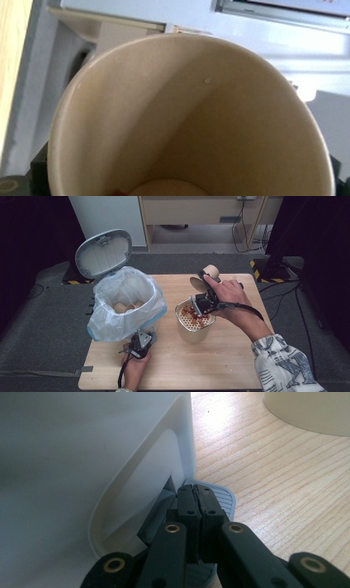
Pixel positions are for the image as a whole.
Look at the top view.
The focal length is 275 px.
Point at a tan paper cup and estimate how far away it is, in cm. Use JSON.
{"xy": [191, 147], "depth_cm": 14.8}
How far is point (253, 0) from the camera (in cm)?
136.8
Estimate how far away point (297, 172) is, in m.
0.082
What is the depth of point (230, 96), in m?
0.109
